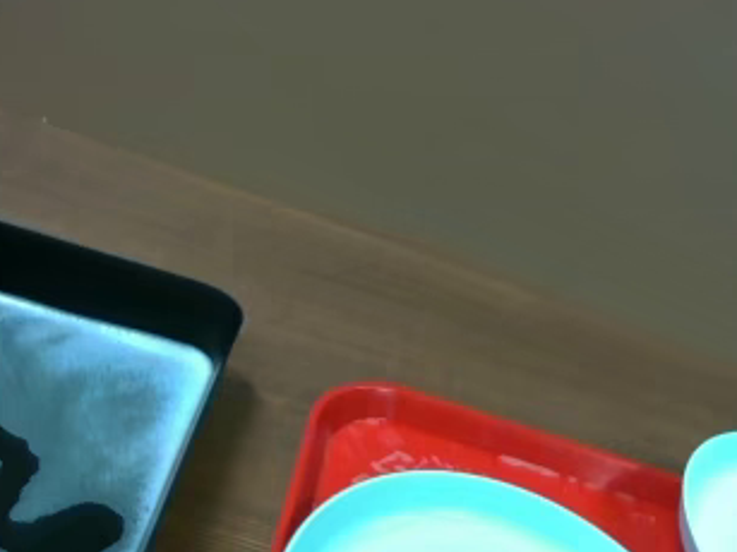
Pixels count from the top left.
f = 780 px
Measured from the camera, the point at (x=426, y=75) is 569 millimetres away.
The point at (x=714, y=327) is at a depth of 630 millimetres.
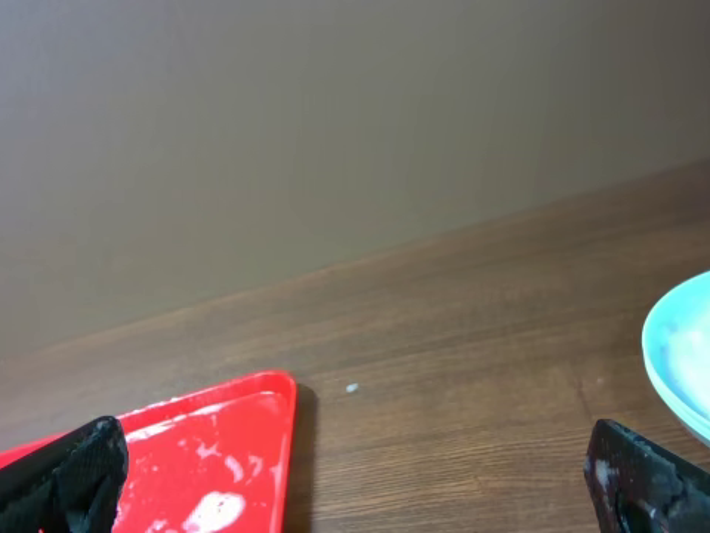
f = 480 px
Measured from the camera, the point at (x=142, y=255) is 670 millimetres away.
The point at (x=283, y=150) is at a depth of 591 millimetres.
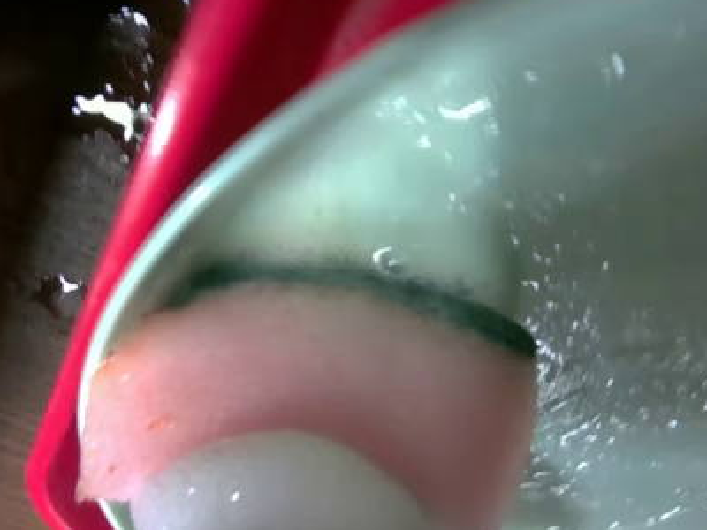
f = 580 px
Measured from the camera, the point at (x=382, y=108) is 68 millimetres away.
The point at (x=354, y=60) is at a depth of 65 millimetres.
